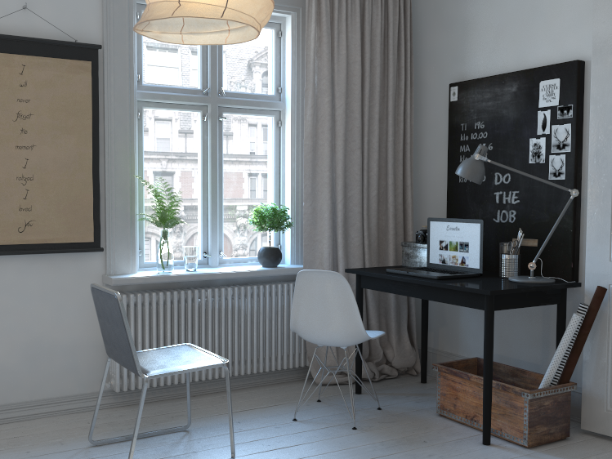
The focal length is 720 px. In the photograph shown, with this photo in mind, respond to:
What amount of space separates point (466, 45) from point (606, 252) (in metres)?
1.67

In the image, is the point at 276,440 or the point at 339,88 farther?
the point at 339,88

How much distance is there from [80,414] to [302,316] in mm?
1341

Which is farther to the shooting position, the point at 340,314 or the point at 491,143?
the point at 491,143

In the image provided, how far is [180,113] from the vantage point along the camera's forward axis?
4.38 metres

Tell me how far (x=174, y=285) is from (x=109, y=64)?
132cm

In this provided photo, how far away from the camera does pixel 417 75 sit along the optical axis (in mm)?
4968

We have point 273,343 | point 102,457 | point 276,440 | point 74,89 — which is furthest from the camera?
point 273,343

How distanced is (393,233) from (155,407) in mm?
1856

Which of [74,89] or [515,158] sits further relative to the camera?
[515,158]

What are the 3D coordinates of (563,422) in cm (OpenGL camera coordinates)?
(126, -95, -360)

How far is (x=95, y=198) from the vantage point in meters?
3.95

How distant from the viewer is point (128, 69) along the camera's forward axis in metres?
4.04

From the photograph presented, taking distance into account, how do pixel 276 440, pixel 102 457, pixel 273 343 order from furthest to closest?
pixel 273 343 → pixel 276 440 → pixel 102 457

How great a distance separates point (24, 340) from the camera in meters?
3.82

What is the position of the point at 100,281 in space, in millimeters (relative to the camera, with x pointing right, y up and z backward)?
(-1158, -292, -4026)

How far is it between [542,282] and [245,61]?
2248mm

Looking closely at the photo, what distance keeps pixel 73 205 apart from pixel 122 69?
81 cm

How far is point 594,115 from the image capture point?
3.63 m

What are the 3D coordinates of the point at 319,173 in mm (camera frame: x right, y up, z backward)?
(85, 349, -4529)

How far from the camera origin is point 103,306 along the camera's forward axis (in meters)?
3.19

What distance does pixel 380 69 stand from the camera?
4.72 m

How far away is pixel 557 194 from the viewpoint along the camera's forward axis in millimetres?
3963
